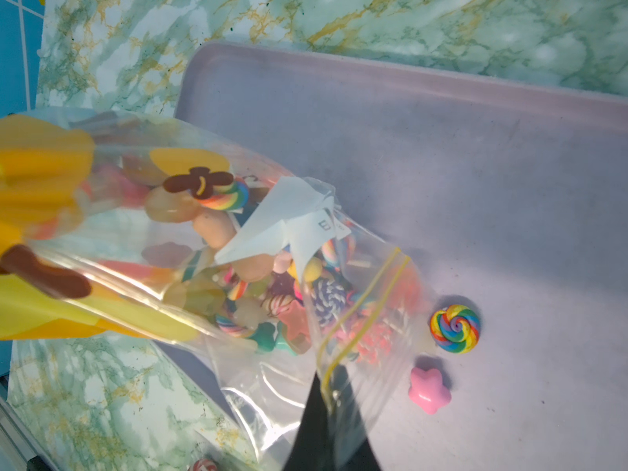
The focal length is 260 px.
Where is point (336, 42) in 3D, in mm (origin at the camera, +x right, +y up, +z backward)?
(17, 134, -194)

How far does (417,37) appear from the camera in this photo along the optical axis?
0.17m

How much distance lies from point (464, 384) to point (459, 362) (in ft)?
0.04

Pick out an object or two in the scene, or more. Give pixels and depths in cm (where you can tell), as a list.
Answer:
- bag (174, 252)
- pink star candy (429, 389): 15.3 cm
- tray (502, 183): 14.4 cm
- rainbow swirl candy (455, 328): 14.8 cm

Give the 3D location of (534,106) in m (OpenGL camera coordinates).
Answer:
(0.120, 0.065, -0.138)

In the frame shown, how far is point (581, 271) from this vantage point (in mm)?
129

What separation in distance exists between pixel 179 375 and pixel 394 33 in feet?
1.09

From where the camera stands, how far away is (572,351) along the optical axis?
130 mm

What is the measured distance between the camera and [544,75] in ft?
0.45

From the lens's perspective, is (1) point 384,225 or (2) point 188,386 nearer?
(1) point 384,225

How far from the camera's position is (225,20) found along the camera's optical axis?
24.5cm

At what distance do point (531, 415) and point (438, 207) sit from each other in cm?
11.4

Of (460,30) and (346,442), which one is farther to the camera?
(460,30)

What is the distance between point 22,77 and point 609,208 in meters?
0.77

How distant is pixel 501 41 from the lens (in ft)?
0.48

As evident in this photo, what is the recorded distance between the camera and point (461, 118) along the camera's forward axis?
15.4cm

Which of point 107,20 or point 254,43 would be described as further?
point 107,20

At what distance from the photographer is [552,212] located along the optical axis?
0.13m
